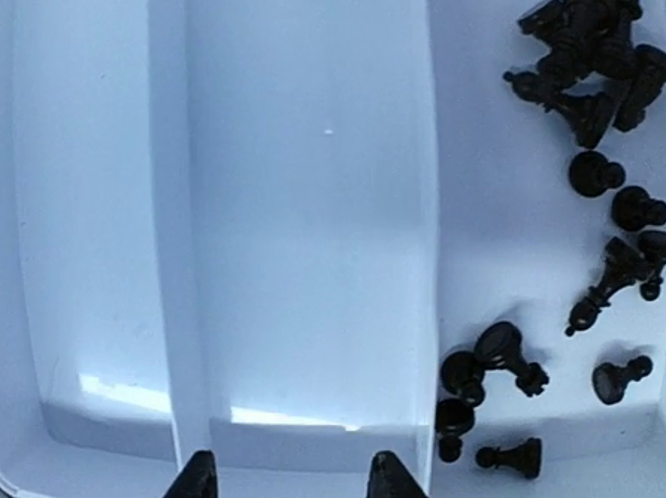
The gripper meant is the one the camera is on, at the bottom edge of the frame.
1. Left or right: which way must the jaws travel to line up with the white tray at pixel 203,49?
Left.
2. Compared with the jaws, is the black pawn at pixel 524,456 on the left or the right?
Right.
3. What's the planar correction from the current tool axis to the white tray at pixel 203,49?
Left by 3.0 centimeters, then up by 6.9 centimeters.
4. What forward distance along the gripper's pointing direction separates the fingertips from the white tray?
11.4 centimeters.
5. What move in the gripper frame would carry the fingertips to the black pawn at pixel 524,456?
Right by 8.3 centimeters, then down by 5.5 centimeters, then forward by 4.1 centimeters.
